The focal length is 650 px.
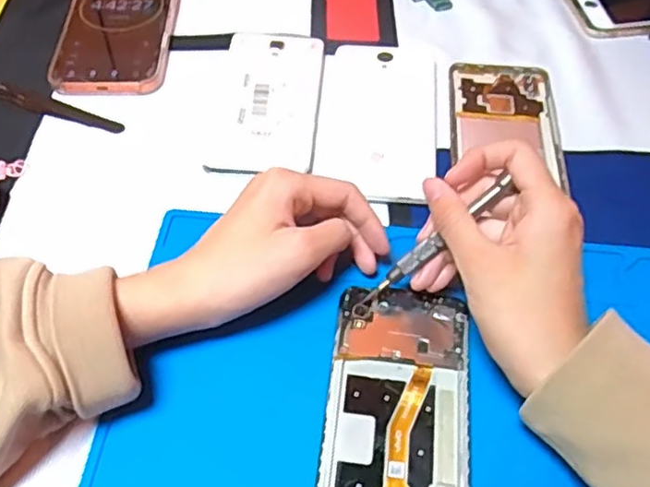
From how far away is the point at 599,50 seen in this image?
0.512 meters

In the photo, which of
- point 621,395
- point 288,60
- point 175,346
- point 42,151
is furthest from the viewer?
point 288,60

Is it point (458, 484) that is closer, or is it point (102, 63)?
point (458, 484)

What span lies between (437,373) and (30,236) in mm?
256

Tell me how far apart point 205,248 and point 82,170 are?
0.148m

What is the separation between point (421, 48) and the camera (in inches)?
20.00

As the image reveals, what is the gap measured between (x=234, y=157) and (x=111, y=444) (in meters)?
0.199

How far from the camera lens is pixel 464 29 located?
0.526 metres

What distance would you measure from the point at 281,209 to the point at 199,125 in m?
0.146

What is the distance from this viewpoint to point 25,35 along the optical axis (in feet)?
1.707

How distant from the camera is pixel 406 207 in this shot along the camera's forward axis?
0.414 metres

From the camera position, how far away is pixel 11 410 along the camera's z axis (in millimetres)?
267

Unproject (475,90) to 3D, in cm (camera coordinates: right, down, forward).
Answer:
(11.2, -11.3, 48.1)

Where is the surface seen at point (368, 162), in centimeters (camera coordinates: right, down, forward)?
(2.9, -5.3, 42.9)

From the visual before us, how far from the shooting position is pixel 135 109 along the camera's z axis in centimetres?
46.4

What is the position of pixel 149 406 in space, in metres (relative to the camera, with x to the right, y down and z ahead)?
(-0.089, 0.083, 0.328)

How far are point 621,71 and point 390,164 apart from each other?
0.693ft

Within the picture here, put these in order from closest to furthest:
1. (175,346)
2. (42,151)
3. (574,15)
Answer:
(175,346) → (42,151) → (574,15)

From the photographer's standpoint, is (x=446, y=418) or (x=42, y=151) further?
(x=42, y=151)

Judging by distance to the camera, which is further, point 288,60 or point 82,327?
point 288,60

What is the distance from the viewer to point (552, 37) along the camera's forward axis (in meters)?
0.521

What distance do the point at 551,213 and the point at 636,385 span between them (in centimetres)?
8.2

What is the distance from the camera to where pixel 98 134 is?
17.74 inches
